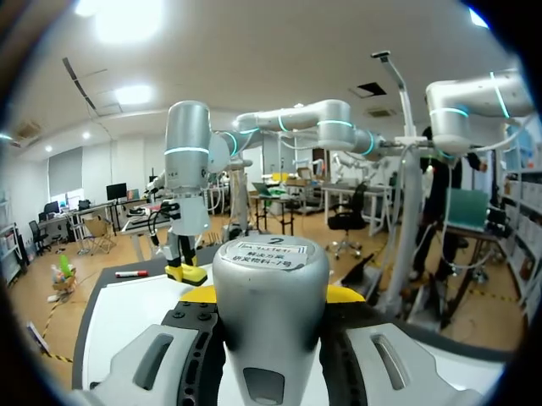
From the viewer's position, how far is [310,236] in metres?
2.912

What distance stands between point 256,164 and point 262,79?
2.776 metres

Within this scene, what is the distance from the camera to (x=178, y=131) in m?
0.292

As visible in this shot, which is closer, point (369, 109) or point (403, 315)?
point (403, 315)

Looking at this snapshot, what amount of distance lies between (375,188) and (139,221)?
3.660 metres

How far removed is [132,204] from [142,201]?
0.977 feet

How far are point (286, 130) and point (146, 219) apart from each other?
131.8 centimetres

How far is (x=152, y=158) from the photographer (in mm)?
3802

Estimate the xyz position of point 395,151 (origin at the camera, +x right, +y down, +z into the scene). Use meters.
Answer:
(0.570, -0.273, 0.679)

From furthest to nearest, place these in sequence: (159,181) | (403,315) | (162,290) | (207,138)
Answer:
(159,181), (403,315), (162,290), (207,138)

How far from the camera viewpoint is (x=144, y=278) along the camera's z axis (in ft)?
1.413

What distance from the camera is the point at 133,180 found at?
3.562m

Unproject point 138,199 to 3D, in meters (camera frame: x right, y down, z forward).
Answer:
(-3.424, -0.256, 3.527)

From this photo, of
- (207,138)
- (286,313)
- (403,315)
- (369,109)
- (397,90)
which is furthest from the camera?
(369,109)

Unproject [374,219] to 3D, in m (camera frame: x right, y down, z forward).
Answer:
(1.696, 0.173, 2.735)

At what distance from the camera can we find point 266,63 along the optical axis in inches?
74.17

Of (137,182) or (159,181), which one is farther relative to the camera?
(137,182)

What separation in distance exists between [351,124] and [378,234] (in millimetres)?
2816

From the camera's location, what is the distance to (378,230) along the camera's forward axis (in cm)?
289.9

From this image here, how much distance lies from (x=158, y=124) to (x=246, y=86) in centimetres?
244.4

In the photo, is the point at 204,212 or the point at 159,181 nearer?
the point at 204,212

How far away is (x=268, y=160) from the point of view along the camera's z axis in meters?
5.054

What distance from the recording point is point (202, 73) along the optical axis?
6.305 feet
